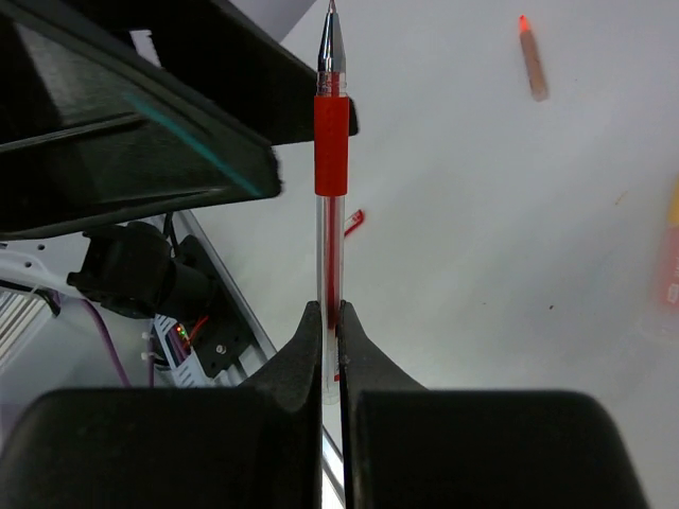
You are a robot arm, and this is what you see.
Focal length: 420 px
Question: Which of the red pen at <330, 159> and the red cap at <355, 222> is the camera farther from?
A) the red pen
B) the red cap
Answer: B) the red cap

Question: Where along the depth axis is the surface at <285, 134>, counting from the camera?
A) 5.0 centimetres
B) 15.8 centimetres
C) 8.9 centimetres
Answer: B) 15.8 centimetres

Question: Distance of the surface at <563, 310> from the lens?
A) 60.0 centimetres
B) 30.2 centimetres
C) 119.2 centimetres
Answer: B) 30.2 centimetres

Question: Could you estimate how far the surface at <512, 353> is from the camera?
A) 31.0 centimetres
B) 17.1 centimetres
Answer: A) 31.0 centimetres

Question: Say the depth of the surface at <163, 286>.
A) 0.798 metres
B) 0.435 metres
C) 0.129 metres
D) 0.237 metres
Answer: B) 0.435 metres

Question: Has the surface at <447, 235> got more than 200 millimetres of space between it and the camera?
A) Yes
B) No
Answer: A) Yes

